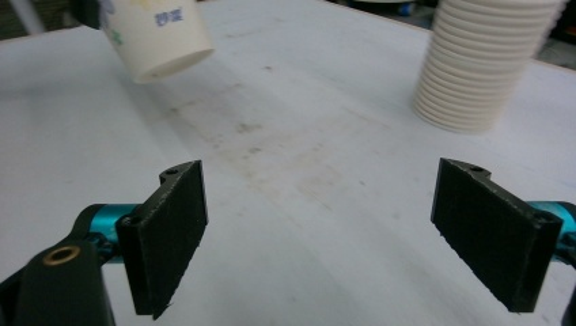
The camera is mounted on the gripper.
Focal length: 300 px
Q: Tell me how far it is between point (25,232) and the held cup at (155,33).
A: ~5.5 in.
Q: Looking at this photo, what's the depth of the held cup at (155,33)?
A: ~6.8 in.
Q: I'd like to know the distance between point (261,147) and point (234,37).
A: ~9.8 in.
